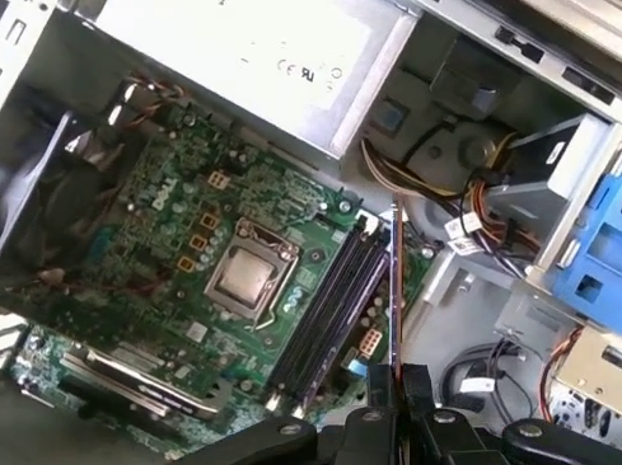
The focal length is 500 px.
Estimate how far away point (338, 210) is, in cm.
38.2
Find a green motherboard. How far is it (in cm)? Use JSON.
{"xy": [218, 244], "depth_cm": 37.8}
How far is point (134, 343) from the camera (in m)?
0.339
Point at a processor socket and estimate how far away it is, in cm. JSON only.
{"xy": [251, 273], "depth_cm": 37.7}
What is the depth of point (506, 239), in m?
0.370
